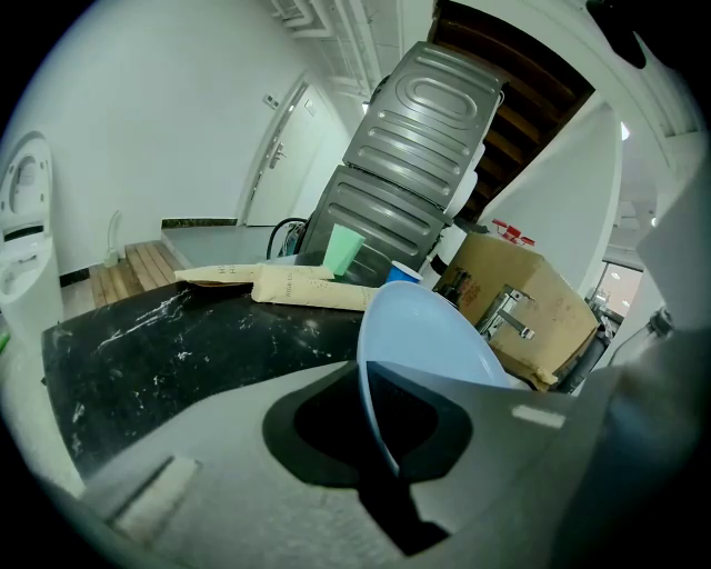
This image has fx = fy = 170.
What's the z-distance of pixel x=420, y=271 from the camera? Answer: 26.1 in
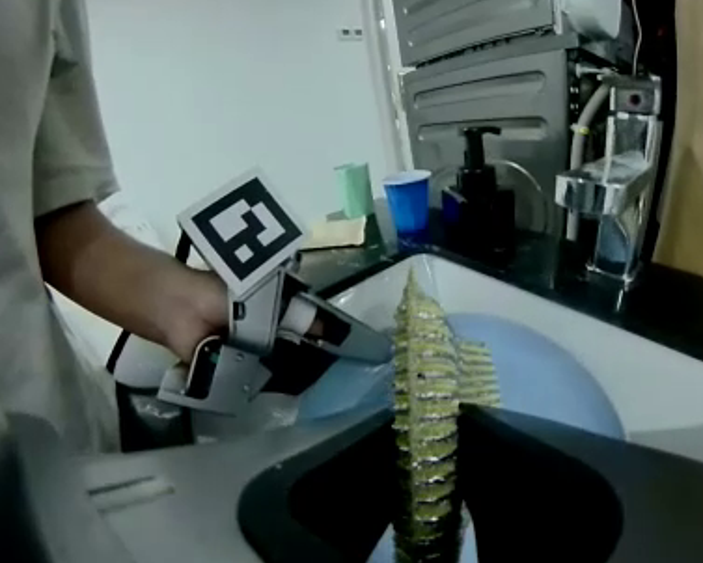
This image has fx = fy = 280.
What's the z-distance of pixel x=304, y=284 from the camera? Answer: 7.9 in
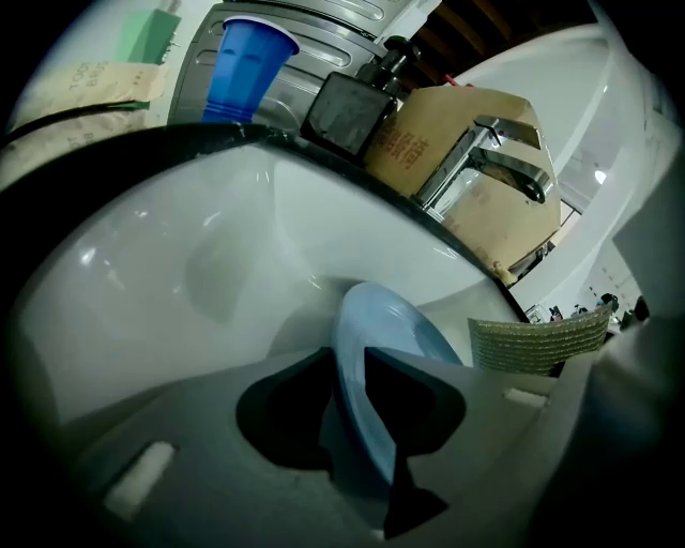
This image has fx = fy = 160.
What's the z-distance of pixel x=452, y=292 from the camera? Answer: 10.4 in
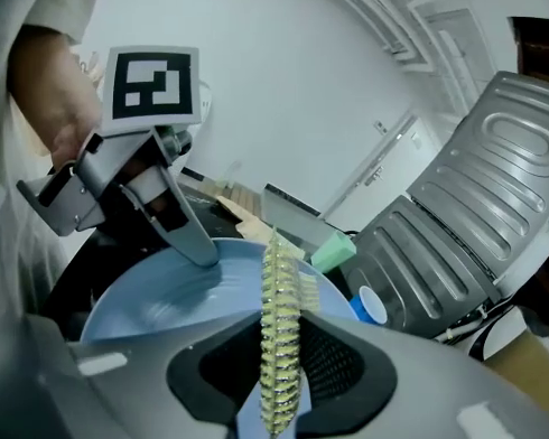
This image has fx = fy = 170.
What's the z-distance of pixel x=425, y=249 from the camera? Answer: 17.2 in
